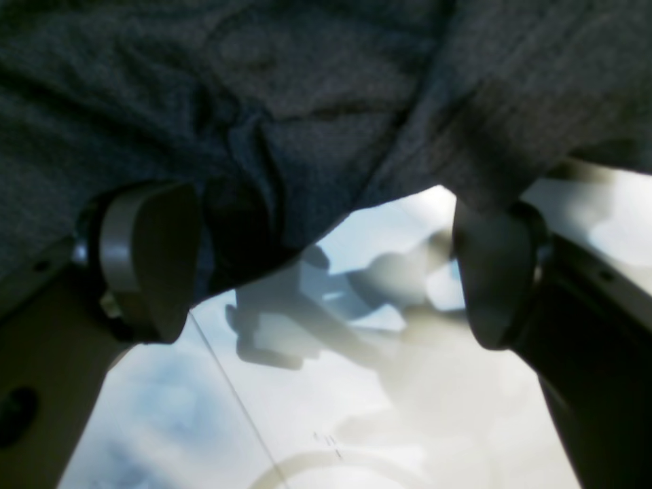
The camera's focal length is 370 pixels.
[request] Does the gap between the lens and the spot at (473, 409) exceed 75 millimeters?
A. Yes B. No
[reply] A
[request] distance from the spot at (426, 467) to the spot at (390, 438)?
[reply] 20 millimeters
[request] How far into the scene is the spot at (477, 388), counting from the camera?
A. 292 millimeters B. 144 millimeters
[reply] B
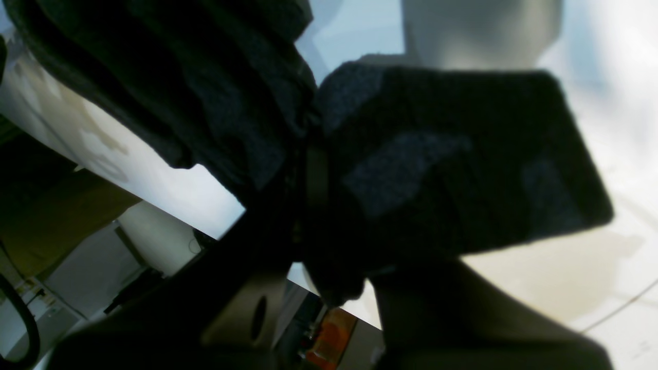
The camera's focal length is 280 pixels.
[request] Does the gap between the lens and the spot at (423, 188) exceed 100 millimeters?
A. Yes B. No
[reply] B
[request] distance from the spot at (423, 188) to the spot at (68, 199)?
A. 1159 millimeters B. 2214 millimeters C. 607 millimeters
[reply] A
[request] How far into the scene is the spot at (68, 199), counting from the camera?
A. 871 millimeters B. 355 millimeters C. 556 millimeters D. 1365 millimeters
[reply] A
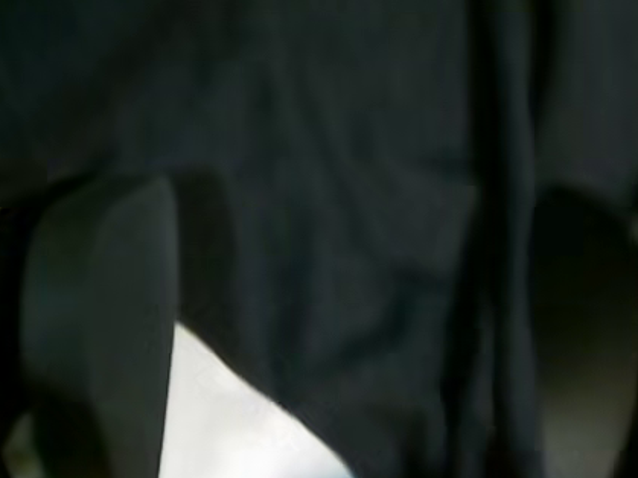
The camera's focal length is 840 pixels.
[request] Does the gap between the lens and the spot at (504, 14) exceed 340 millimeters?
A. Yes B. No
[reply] B
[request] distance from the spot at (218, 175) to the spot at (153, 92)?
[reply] 26 millimeters
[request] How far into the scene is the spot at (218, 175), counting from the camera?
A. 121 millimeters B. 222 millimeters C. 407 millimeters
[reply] B
